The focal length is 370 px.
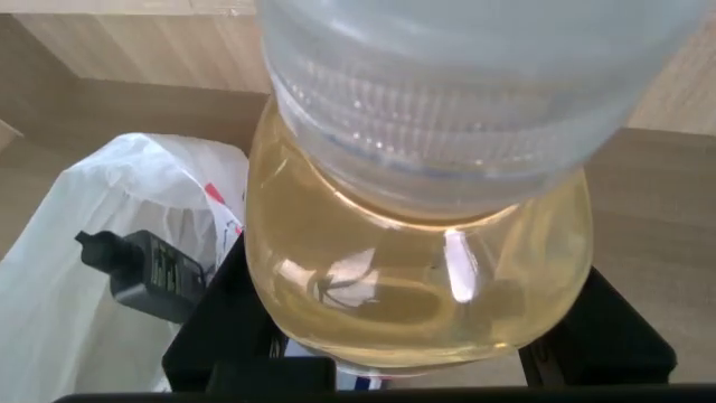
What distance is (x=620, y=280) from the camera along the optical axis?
336mm

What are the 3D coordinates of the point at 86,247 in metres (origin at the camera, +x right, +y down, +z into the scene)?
(-0.222, 0.038, 0.297)

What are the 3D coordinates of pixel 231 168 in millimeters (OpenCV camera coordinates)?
(-129, -33, 372)

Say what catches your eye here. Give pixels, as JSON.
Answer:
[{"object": "bottle", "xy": [425, 224]}]

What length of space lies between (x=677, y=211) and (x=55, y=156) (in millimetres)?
850

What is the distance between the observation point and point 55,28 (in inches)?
22.59

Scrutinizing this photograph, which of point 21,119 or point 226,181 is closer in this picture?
point 226,181

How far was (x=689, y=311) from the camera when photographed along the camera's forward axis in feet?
1.023

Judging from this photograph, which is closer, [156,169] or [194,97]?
[156,169]

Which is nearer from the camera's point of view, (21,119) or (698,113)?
(698,113)

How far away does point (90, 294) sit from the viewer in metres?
0.397

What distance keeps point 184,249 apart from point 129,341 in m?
0.112

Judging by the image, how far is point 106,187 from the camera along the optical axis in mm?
406

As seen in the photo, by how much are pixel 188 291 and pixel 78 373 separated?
0.489ft

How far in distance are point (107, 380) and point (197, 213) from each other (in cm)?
19.6

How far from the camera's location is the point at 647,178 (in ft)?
1.257

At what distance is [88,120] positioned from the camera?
634mm

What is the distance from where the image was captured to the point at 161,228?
0.447m
